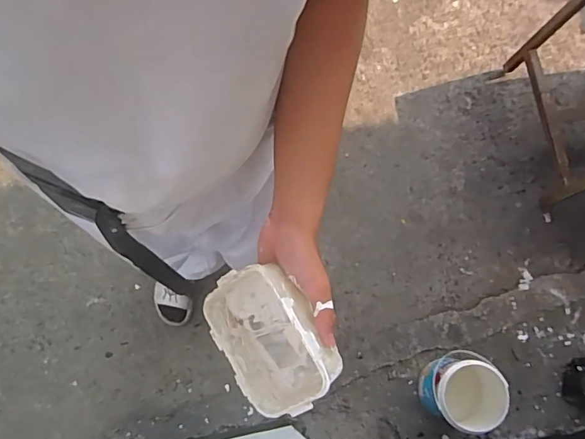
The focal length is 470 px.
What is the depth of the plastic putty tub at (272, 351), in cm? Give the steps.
Endpoints: (228, 272), (312, 409)
Real size ~ 16.4 cm
Apparent size = sqrt((312 - 228)**2 + (409 - 272)**2) = 161 px
Depth = focal length * real size / apparent size = 470 * 16.4 / 161 = 47.9 cm
